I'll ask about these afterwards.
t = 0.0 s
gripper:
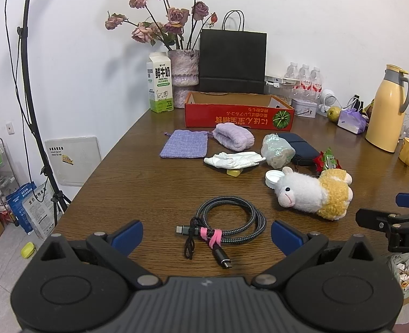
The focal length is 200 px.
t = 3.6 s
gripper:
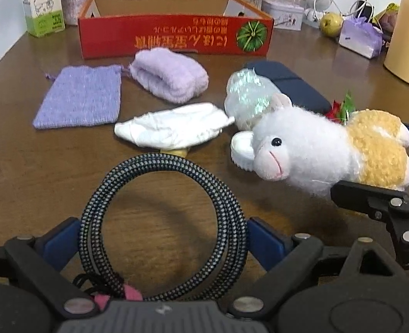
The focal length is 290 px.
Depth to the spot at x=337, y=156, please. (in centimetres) 16.5 centimeters.
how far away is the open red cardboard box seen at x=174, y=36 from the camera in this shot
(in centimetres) 42.0 centimeters.
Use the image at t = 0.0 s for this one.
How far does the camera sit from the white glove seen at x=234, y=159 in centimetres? 36.2 centimeters.
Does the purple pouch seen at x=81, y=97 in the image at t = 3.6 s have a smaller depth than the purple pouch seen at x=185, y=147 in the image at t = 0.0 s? Yes.
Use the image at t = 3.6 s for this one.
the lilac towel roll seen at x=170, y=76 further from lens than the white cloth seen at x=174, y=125 Yes.
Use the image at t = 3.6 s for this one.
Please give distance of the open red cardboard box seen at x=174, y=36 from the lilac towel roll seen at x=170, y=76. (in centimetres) 15.7 centimeters.
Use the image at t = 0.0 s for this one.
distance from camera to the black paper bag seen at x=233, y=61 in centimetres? 68.0 centimeters.
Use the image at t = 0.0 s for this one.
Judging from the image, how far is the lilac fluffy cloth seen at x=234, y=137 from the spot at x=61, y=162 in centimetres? 112.4 centimeters.
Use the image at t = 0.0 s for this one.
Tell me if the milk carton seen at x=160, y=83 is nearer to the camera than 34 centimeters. No.
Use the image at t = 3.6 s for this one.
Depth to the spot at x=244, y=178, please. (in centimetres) 25.3 centimeters.
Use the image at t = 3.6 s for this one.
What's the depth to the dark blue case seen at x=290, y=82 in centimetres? 34.9 centimeters.
